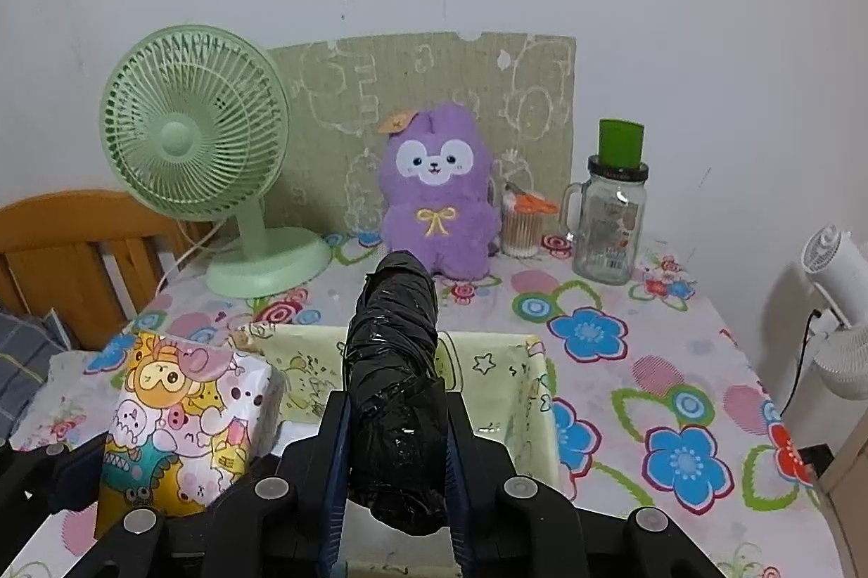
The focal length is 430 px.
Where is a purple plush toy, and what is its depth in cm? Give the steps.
Location: (439, 195)
Endpoints: (383, 195), (489, 190)
Apparent span = sqrt((489 - 383)^2 + (195 - 190)^2) = 106 px
True span ≈ 12.6 cm
Depth = focal length * true span / apparent span = 430 * 12.6 / 106 = 51.1 cm
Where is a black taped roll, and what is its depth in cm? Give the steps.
Location: (394, 377)
Endpoints: (348, 396), (445, 391)
Apparent span = sqrt((445 - 348)^2 + (396 - 391)^2) = 97 px
True span ≈ 2.5 cm
Depth = focal length * true span / apparent span = 430 * 2.5 / 97 = 11.1 cm
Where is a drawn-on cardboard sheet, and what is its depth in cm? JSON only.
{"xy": [432, 89], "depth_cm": 52.3}
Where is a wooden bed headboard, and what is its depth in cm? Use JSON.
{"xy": [60, 244], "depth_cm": 71.0}
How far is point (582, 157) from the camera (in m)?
0.537
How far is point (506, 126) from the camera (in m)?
0.533
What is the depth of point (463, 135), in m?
0.499
